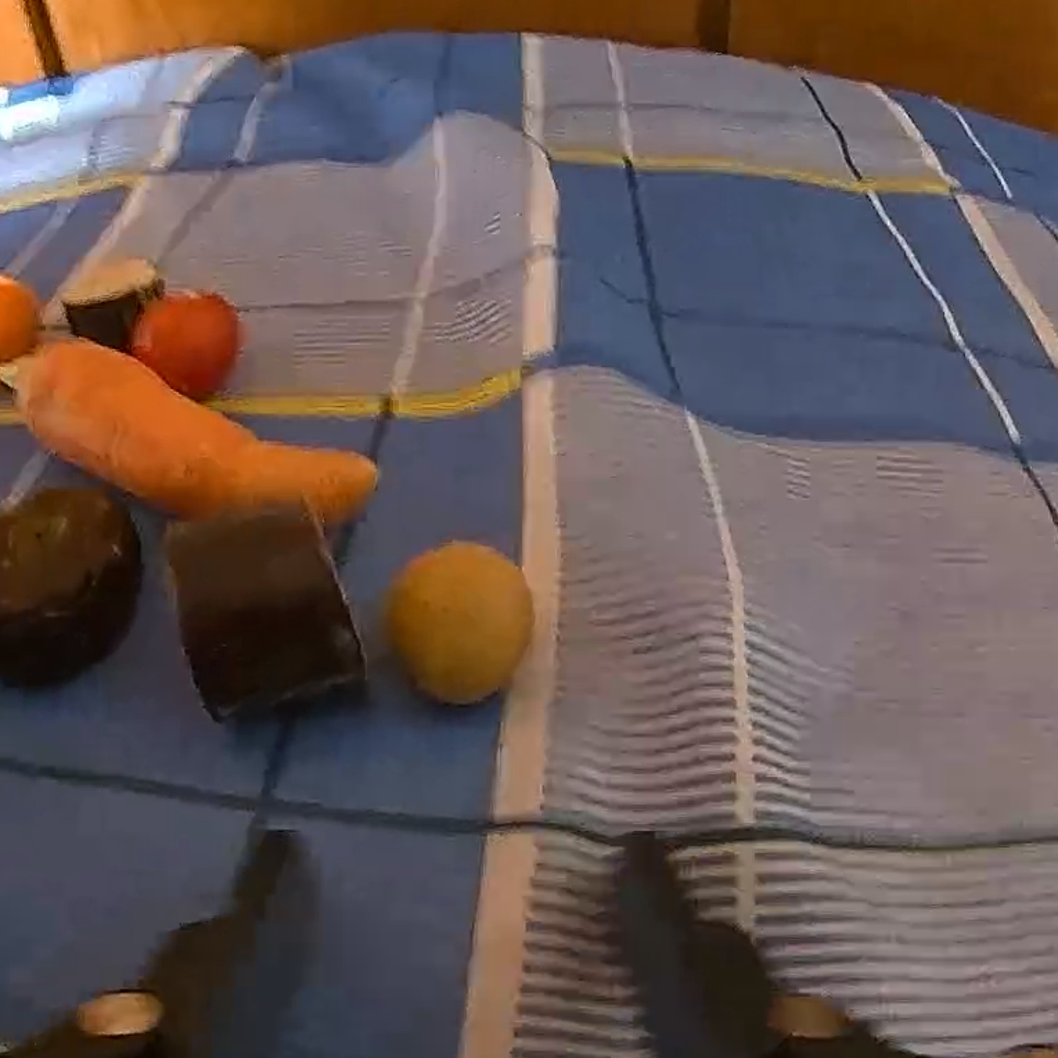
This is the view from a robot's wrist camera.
In an unaltered print of this photo, which half, right or left, should you tell a friend to check for the carrot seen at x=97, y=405? Format: JSON

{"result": "left"}

If the wrist camera were rolled a half turn about its viewing axis before the shot, which side of the carrot would the small yellow fruit seen at x=459, y=604 appear on, right or left? Format: JSON

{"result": "left"}

If you read the photo like a line of English text, does the blue checked cloth seen at x=1050, y=648 come before or after the middle? Format: JSON

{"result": "after"}

In this photo, which edge of the tomato seen at x=189, y=335 faces toward the small yellow fruit seen at x=459, y=604: left or right? Format: JSON

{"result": "right"}

